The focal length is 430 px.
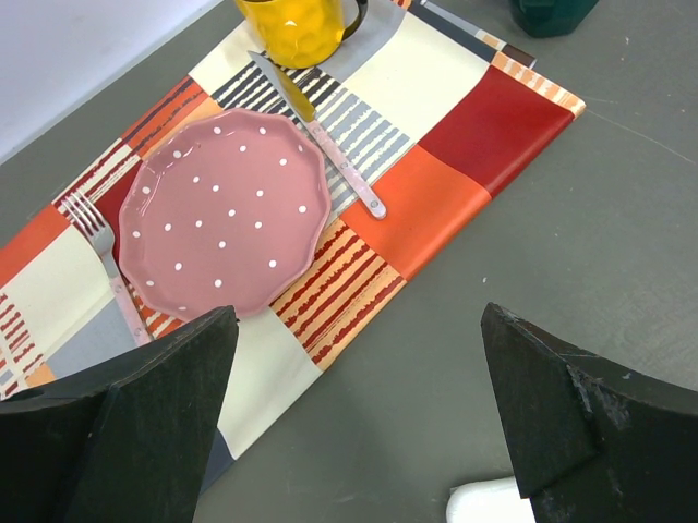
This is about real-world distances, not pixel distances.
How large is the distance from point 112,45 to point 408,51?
1.099 ft

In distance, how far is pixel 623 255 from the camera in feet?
0.992

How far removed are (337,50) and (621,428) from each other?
1.351ft

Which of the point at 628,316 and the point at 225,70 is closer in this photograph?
the point at 628,316

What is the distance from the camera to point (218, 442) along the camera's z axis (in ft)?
1.062

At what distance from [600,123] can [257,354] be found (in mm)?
327

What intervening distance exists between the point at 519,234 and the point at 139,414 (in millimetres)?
295

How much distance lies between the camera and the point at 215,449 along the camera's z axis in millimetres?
323

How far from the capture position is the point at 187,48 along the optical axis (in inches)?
18.05

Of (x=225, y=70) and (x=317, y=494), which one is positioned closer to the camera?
(x=317, y=494)

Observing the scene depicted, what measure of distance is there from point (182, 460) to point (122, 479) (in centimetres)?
2.8

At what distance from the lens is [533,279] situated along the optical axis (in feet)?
1.021

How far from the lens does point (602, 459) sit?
0.075 metres

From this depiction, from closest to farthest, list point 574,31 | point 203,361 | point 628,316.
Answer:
point 203,361
point 628,316
point 574,31

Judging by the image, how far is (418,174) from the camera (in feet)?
1.148

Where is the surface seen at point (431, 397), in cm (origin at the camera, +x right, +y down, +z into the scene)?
(5.5, 9.6, 30.3)

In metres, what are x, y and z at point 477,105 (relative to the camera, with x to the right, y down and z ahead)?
(0.102, -0.131, 0.354)

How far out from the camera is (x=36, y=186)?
0.450 meters

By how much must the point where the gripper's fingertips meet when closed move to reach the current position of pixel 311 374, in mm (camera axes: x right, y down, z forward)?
(-33, 64, 168)

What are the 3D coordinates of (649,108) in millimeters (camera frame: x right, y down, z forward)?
(230, -120, 328)

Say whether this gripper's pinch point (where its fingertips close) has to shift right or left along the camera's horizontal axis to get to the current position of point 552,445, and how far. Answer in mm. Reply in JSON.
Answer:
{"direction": "right", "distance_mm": 43}

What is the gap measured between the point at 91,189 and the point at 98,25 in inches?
7.23

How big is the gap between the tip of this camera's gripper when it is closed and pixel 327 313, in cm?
18.5

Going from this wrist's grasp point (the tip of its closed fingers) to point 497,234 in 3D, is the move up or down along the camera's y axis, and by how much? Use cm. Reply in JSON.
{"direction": "up", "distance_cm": 4.0}

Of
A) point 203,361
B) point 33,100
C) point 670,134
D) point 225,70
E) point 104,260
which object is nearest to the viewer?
point 203,361

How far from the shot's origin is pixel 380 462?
0.979ft

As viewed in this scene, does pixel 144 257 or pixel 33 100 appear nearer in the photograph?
pixel 144 257
